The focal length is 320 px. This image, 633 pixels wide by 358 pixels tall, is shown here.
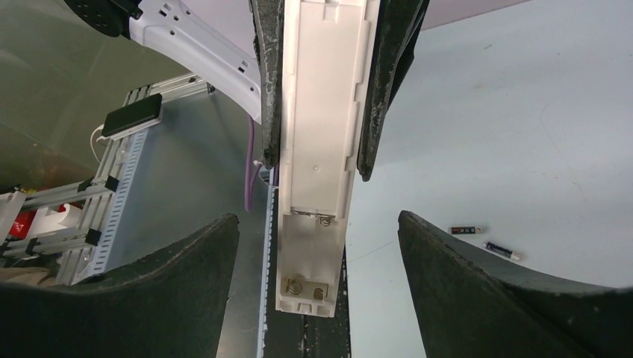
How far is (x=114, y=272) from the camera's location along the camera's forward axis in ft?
0.26

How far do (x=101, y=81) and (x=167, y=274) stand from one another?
1.49 m

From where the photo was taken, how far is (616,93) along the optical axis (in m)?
0.44

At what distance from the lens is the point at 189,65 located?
1.293 ft

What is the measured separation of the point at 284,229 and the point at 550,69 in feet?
1.82

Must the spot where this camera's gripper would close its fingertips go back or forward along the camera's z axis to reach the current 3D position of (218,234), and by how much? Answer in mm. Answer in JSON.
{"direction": "back", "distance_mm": 32}

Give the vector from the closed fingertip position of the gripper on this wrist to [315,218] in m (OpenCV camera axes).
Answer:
(-0.001, -0.002, -0.022)

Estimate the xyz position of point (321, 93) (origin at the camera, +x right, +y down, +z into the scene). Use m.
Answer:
(0.001, -0.028, 0.105)

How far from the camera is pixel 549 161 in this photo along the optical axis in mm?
430

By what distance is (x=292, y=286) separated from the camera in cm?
14.7

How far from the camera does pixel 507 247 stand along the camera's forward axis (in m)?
0.40

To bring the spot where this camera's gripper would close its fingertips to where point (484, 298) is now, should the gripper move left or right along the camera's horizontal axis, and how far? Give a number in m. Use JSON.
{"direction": "right", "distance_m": 0.038}

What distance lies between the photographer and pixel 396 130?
533 mm

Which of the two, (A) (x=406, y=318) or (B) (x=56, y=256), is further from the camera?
(B) (x=56, y=256)

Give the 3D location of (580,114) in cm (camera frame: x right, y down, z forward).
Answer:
(36.7, -9.3, 44.6)

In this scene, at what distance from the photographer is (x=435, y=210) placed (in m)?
0.45

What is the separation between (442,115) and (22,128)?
156.6 centimetres

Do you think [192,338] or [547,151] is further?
[547,151]

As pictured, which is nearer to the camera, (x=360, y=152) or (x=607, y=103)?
(x=360, y=152)

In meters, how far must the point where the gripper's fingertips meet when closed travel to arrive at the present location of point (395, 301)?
0.31

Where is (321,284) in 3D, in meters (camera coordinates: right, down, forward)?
(0.001, 0.047, 0.145)

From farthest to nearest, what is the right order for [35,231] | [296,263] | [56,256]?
[35,231] → [56,256] → [296,263]

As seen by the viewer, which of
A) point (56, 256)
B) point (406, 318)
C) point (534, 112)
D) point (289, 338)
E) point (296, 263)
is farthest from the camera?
point (56, 256)

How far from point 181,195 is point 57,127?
3.567ft

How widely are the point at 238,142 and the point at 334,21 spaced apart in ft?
1.88

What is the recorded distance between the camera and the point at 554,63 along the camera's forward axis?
0.50 meters

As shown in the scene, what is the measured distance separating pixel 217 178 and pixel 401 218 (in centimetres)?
52.6
